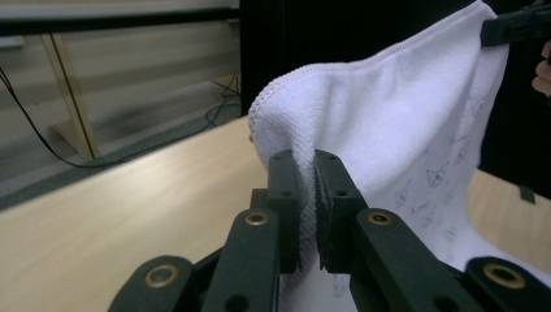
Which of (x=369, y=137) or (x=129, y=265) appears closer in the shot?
(x=369, y=137)

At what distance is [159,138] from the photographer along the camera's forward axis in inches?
66.53

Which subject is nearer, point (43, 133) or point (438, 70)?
point (438, 70)

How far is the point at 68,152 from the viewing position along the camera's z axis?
1461mm

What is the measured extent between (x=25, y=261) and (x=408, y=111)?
41.1cm

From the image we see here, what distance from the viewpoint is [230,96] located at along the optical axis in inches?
89.56

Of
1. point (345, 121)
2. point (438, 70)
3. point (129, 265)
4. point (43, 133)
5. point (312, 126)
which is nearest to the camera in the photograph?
point (312, 126)

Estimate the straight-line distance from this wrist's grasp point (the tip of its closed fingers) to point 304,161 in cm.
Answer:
0.4

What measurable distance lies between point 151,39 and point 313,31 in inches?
32.17

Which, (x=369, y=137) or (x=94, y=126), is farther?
(x=94, y=126)

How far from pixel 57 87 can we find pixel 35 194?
0.48m

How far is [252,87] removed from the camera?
1.68 m

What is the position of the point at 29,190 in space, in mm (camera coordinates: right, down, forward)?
(-1084, 155, 1234)

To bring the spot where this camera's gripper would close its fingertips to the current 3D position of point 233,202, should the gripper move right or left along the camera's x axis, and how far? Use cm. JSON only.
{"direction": "left", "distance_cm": 7.0}

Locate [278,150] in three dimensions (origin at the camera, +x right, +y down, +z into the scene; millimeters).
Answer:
(2, -3, 134)

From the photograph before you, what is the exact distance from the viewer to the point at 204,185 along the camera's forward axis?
0.43 metres

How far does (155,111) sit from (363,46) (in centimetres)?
137.8

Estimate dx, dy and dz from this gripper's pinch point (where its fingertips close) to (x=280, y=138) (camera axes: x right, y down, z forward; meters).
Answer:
(-0.008, -0.014, 0.017)

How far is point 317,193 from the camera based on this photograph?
9.5 centimetres

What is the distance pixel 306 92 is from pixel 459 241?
12.46 inches

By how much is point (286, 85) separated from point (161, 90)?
5.333ft

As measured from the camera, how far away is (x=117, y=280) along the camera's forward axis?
30.1 centimetres

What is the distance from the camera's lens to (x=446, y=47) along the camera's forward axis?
0.23 m

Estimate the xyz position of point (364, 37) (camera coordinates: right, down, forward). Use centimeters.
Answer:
(40.6, -53.3, 126.0)

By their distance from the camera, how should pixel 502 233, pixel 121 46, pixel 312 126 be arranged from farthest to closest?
pixel 121 46, pixel 502 233, pixel 312 126

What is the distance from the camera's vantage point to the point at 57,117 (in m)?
1.24

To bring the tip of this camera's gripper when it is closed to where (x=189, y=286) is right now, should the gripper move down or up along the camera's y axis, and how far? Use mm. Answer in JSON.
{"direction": "down", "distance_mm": 20}
